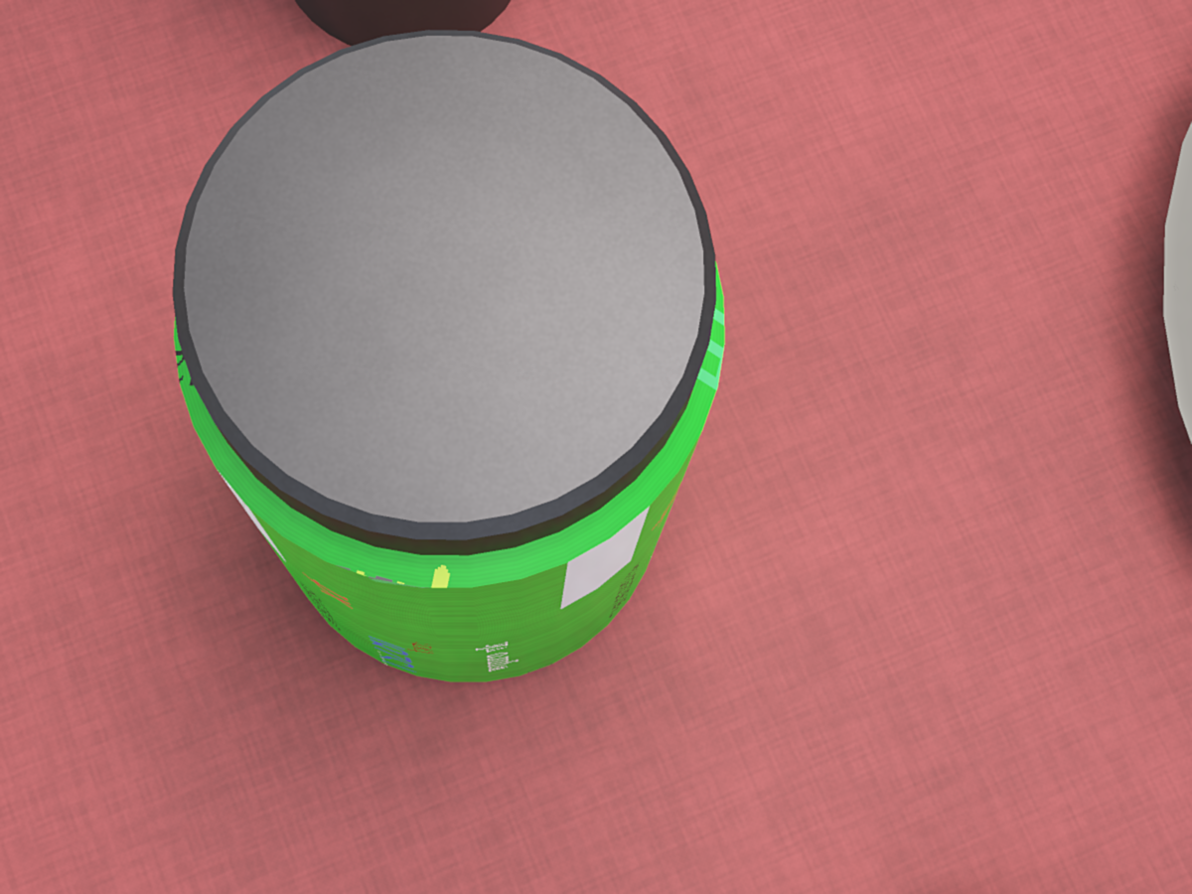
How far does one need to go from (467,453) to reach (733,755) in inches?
5.96

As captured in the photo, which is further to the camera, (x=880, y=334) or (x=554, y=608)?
(x=880, y=334)

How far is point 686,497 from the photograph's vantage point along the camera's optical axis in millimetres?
370

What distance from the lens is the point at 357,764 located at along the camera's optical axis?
35.2 cm

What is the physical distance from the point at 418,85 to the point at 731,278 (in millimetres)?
154

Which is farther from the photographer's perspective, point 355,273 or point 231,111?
point 231,111

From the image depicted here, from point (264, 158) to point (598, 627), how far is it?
0.463 ft

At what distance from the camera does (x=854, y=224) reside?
38.8 cm

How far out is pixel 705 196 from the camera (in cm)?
38.9

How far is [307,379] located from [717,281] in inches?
2.61

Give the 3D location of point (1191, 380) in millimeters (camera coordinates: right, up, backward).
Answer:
(128, 14, -360)

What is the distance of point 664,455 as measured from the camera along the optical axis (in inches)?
9.68

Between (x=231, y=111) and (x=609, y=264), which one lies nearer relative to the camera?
(x=609, y=264)

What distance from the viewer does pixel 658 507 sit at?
0.855ft

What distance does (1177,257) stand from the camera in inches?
14.46

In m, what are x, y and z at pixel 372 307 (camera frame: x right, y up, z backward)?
(-0.031, 0.019, -0.232)

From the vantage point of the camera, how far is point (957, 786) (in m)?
0.356
